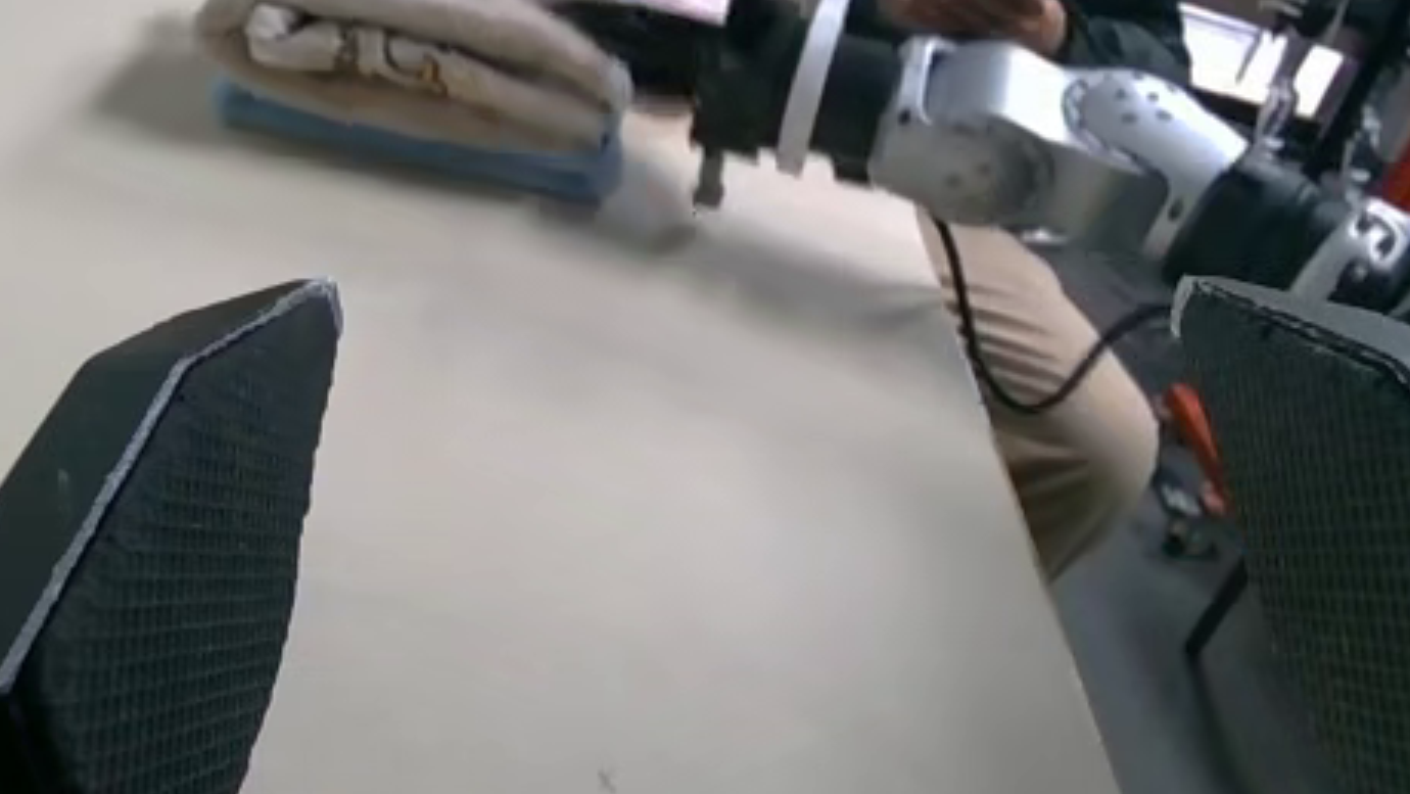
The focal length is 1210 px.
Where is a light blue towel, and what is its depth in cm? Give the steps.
Position in the image: (574, 179)
Endpoints: (224, 121), (619, 167)
Size in the image = √((619 - 224)² + (167 - 121)²) = 398 px
Physical size ≈ 15.3 cm
Distance from the camera = focal length × physical size / size in the image = 1210 × 15.3 / 398 = 46.5 cm
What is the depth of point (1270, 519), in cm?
8.9
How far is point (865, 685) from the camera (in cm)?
27.7
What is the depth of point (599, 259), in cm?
43.8
